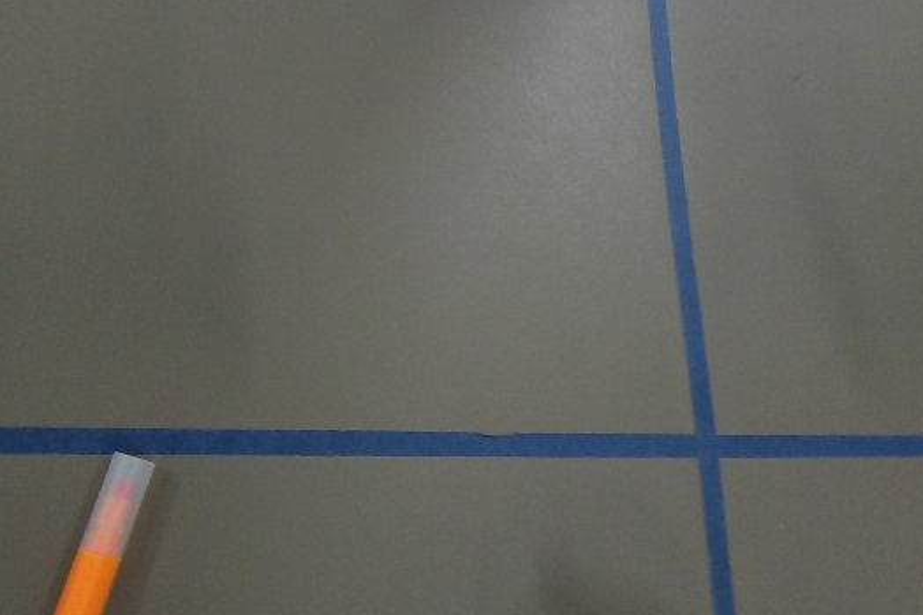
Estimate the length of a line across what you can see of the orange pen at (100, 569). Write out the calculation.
Real span ≈ 1.5 cm
Opposite edges: (75, 560), (114, 574)
Span in pixels = √((114 - 75)² + (574 - 560)²) = 41 px
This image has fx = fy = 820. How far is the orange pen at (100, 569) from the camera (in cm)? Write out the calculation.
Distance from the camera = focal length × real span / span in pixels = 820 × 1.5 / 41 = 30.0 cm
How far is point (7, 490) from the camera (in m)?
0.299
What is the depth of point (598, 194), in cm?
36.6
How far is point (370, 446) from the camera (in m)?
0.323
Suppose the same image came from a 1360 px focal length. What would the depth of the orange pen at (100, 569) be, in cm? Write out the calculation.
Distance from the camera = focal length × real span / span in pixels = 1360 × 1.5 / 41 = 49.8 cm
